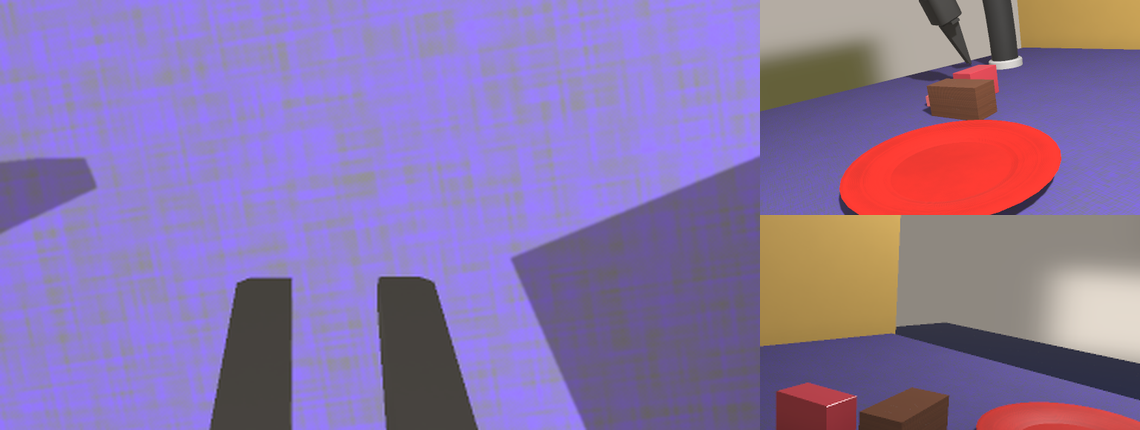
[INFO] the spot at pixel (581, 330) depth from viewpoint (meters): 0.188
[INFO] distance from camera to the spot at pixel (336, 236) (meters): 0.184
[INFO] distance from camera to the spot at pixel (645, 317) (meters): 0.188
